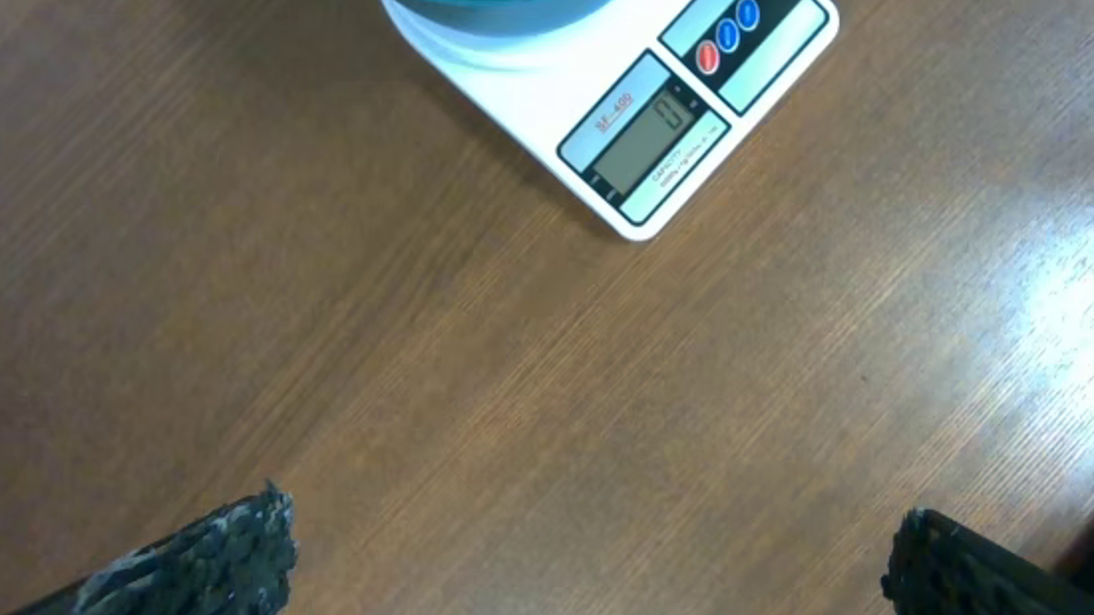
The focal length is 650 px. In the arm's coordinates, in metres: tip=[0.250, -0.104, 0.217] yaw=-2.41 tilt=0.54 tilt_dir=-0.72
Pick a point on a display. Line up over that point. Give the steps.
Display: pixel (665, 120)
Going straight down, the gripper lands at: (631, 414)
Offset right in the picture ≈ 0.017 m
Offset up in the picture ≈ 0.142 m
Picture right, in the arm's axes = (cos(yaw), sin(yaw)) = (cos(-2.41), sin(-2.41)) = (-0.744, -0.668)
Picture up, in the arm's axes = (-sin(yaw), cos(yaw)) = (0.668, -0.744)
Move = offset right * picture right + offset up * picture up = 0.017 * (-0.744, -0.668) + 0.142 * (0.668, -0.744) = (0.082, -0.117) m
New position = tip + move = (0.250, -0.104) + (0.082, -0.117) = (0.332, -0.221) m
Length of the move = sqrt(0.082^2 + (-0.117)^2) = 0.143 m
Lined up before the move (within 0.02 m)? 0.143 >= 0.02, so no
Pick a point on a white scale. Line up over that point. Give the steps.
White scale: pixel (633, 92)
Going straight down, the gripper lands at: (631, 414)
Offset right in the picture ≈ 0.002 m
Offset up in the picture ≈ 0.154 m
Picture right, in the arm's axes = (cos(yaw), sin(yaw)) = (cos(-2.41), sin(-2.41)) = (-0.744, -0.668)
Picture up, in the arm's axes = (-sin(yaw), cos(yaw)) = (0.668, -0.744)
Move = offset right * picture right + offset up * picture up = 0.002 * (-0.744, -0.668) + 0.154 * (0.668, -0.744) = (0.101, -0.116) m
New position = tip + move = (0.250, -0.104) + (0.101, -0.116) = (0.351, -0.220) m
Length of the move = sqrt(0.101^2 + (-0.116)^2) = 0.154 m
Lined up before the move (within 0.02 m)? 0.154 >= 0.02, so no
